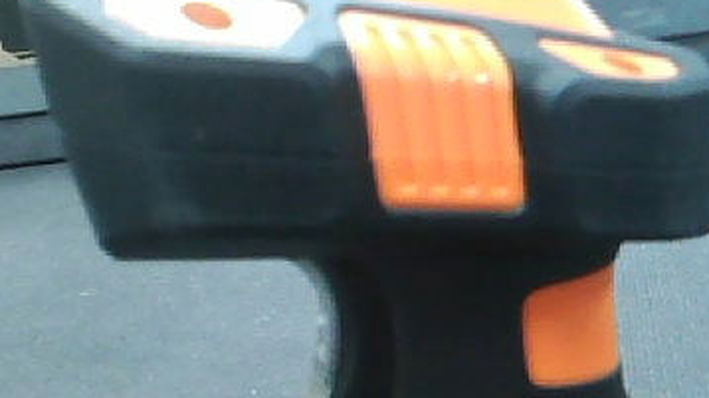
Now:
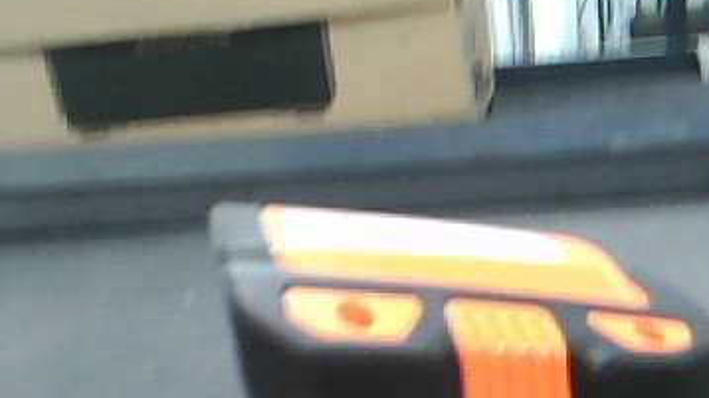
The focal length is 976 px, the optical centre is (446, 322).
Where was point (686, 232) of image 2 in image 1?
hidden
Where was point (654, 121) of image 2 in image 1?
[630, 12]
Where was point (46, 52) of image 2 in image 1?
out of view
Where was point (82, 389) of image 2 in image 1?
[13, 314]
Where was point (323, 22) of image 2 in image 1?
out of view
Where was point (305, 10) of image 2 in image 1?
out of view
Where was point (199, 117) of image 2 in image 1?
hidden
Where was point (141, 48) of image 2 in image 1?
out of view
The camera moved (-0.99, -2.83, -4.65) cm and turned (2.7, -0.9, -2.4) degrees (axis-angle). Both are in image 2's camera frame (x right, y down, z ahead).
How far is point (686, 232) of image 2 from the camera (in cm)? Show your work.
Same point in image 1: hidden, so can't triangulate
Depth ≈ 70.5 cm
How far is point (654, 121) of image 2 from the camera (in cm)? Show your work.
Same point in image 1: (630, 12)
Lens distortion: small
With the camera's turn undone = (630, 12) rotated by (-2.7, 0.9, 2.4) degrees = (655, 69)
Parallax in y = 69 − 121 = -52 px
Pixels from centre = 69 − 322 = -253 px
Depth = (focal length × move down − pixels from centre × move ahead) / parallax = (976 × (-2.83) − (-253) × (-4.65)) / (-52) = (-2762.08 − 1176.45) / (-52) = -3938.53 / (-52) = 75.7 cm
